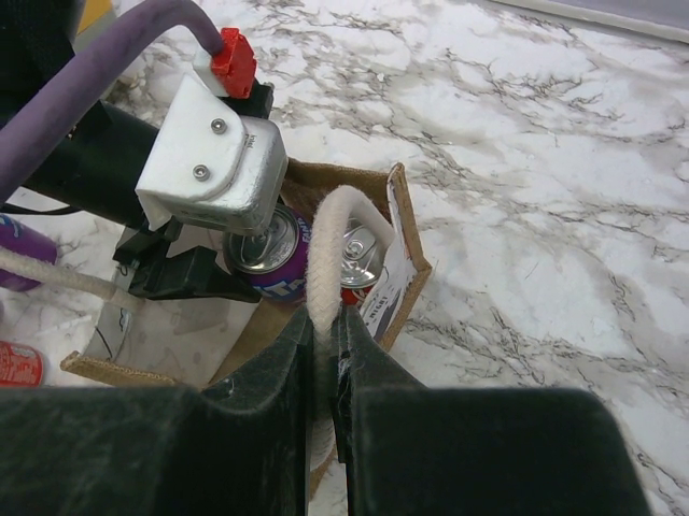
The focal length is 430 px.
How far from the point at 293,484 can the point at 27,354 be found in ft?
1.432

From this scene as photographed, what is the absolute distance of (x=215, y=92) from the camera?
172mm

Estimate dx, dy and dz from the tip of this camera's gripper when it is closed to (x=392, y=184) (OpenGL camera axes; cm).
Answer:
(3.4, 6.3, -10.0)

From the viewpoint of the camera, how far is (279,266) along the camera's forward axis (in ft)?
0.928

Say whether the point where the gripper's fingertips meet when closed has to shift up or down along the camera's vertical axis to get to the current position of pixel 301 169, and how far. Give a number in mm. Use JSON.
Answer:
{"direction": "up", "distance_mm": 74}

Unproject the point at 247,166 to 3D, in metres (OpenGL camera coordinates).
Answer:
(-0.039, 0.037, -0.166)

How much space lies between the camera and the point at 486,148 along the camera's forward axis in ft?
1.394

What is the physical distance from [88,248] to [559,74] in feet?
1.767

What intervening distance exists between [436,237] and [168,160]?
0.916 feet

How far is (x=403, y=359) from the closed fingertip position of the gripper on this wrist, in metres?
0.227

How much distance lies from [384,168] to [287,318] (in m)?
0.181

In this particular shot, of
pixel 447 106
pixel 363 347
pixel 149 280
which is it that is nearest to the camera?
pixel 363 347

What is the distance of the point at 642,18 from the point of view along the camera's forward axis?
453 mm

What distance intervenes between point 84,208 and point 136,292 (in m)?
0.060

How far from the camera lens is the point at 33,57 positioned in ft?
0.521

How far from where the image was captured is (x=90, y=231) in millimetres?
464

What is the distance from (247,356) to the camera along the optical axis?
378mm

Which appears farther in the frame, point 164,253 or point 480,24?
point 480,24

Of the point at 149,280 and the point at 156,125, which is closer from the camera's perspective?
the point at 149,280

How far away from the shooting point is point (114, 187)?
0.207 metres

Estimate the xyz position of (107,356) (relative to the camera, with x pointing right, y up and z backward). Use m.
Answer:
(-0.146, -0.059, -0.256)

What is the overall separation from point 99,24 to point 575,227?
1.756 feet

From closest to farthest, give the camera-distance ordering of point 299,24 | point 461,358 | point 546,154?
point 461,358
point 546,154
point 299,24

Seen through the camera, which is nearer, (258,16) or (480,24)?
(480,24)

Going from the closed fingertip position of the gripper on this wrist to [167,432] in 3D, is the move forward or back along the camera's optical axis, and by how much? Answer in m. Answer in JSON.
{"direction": "back", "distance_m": 0.117}

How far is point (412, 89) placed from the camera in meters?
0.468

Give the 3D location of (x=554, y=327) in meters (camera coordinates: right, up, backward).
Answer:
(0.173, -0.056, -0.349)
